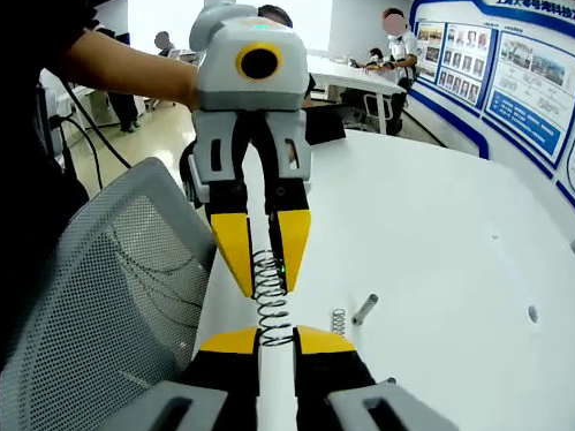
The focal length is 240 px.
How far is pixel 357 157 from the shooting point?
2.000 feet

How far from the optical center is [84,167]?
1919 millimetres

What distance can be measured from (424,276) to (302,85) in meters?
0.333

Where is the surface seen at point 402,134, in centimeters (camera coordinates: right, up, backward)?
(158.4, 110.4, -293.8)

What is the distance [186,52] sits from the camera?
347.9cm

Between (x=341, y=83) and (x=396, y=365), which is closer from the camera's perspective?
(x=396, y=365)

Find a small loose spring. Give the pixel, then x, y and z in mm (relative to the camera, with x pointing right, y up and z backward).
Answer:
[338,322], at (63, -131, -275)

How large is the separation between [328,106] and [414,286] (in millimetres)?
466

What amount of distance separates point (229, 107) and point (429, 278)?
363 millimetres

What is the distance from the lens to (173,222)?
0.304 meters

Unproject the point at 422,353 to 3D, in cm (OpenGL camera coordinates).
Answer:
(17.4, -17.5, -23.9)

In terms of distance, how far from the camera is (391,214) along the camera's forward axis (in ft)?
1.444

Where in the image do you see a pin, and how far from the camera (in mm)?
(365, 310), 252 mm

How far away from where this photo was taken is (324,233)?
0.391 metres

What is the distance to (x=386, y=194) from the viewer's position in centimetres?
49.3

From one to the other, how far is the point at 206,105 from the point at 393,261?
33.7 centimetres

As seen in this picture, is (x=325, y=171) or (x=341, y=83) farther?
(x=341, y=83)

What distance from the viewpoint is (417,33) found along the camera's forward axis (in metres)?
2.880

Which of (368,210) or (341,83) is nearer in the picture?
(368,210)
